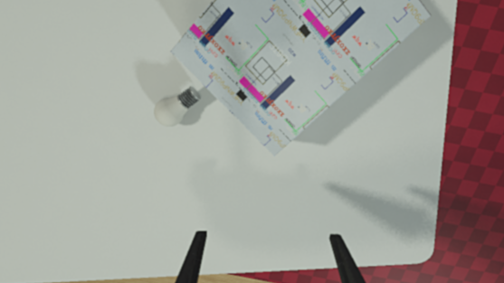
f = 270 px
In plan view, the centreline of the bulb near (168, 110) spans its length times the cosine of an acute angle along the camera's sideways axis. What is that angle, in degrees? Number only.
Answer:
34
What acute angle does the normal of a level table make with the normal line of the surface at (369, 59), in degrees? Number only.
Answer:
0
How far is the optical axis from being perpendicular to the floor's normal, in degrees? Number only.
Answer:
75
